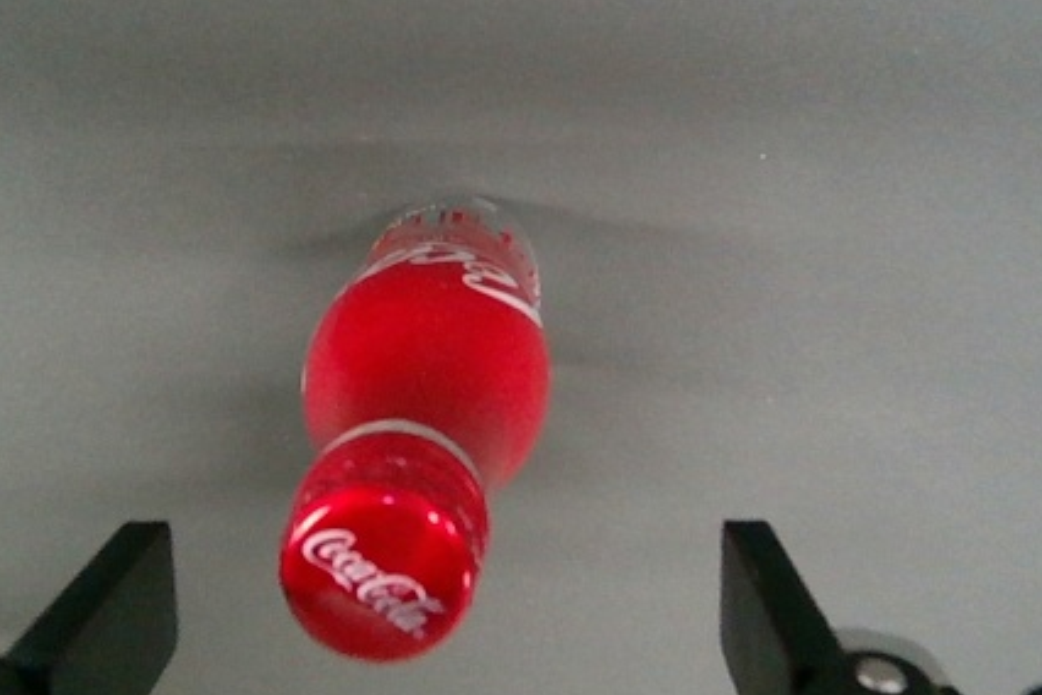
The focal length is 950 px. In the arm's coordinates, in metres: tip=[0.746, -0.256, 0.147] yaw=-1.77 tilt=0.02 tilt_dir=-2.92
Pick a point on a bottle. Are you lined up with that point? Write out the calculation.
Bottle: pixel (426, 360)
Where the gripper would land: (436, 540)
Offset right in the image ≈ -0.001 m
Offset up in the image ≈ 0.026 m
Image right, in the arm's axes = (cos(yaw), sin(yaw)) = (cos(-1.77), sin(-1.77)) = (-0.198, -0.980)
Image up, in the arm's axes = (-sin(yaw), cos(yaw)) = (0.980, -0.198)
Move = offset right * image right + offset up * image up = -0.001 * (-0.198, -0.980) + 0.026 * (0.980, -0.198) = (0.026, -0.004) m
Goal = tip + move = (0.746, -0.256) + (0.026, -0.004) = (0.772, -0.260) m
Length of the move = sqrt(0.026^2 + (-0.004)^2) = 0.026 m
Lined up (within 0.02 m)? 0.026 >= 0.02, so no
